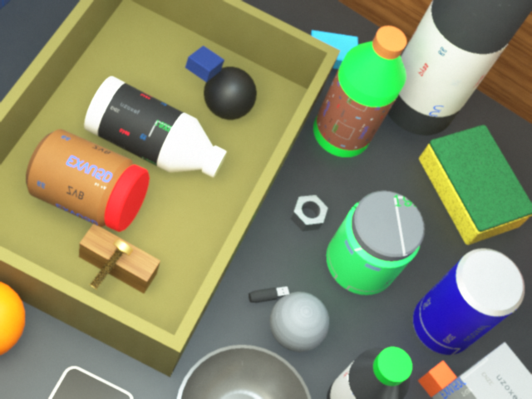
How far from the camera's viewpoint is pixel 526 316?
94.1 cm

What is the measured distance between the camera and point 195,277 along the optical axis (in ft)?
2.89

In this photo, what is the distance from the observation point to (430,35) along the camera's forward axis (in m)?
0.91

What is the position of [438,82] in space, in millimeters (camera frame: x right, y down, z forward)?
(181, -122, 937)

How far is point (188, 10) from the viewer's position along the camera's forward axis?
3.256 feet

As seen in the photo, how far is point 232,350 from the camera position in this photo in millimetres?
822

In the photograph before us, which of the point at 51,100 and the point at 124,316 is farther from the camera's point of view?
the point at 51,100

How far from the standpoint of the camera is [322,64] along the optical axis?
944mm

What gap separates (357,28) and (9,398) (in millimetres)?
583

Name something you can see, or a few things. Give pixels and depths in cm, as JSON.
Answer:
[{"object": "plug", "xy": [268, 294], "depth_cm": 87.8}, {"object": "block", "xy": [204, 63], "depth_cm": 91.6}]

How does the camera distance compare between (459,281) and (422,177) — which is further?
(422,177)

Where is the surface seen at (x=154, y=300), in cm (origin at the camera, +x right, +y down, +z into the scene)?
(-10.8, 9.7, 86.0)

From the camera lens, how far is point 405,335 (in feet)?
2.96

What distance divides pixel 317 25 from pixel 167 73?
0.20 m

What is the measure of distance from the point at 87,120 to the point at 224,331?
0.819 ft

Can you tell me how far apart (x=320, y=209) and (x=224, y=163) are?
113 mm

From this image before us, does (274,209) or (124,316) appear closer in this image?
(124,316)

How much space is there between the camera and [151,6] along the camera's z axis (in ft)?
3.33
